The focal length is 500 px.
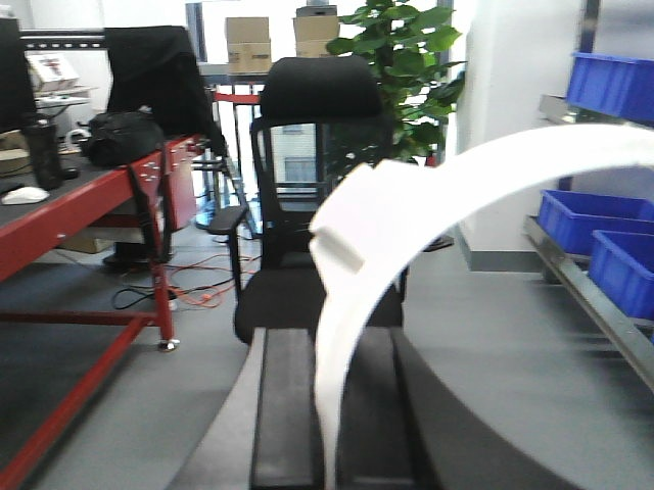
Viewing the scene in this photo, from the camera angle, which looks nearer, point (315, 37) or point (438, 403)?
point (438, 403)

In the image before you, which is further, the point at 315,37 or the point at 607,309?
the point at 315,37

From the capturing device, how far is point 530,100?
212.5 cm

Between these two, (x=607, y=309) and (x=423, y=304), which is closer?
(x=607, y=309)

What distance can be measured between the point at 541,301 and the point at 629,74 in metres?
1.083

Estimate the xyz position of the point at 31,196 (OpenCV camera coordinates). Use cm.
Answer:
(-77.4, -8.3, 134.2)

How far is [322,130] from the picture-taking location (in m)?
1.702

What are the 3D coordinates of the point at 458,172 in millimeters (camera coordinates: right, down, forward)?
(22, -9, 85)

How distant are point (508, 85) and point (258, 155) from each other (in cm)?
112.6

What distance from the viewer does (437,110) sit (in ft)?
8.886

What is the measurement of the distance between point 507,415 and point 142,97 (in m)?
1.748

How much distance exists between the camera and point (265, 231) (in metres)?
1.763

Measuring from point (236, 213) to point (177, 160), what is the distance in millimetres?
587

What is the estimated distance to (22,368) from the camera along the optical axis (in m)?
1.908

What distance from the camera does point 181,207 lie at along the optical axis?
206.5cm

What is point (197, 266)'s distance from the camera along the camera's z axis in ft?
8.675

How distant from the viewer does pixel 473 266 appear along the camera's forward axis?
2470mm

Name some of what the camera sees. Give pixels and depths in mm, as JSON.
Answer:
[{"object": "PVC pipe", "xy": [430, 189], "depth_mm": 86}]
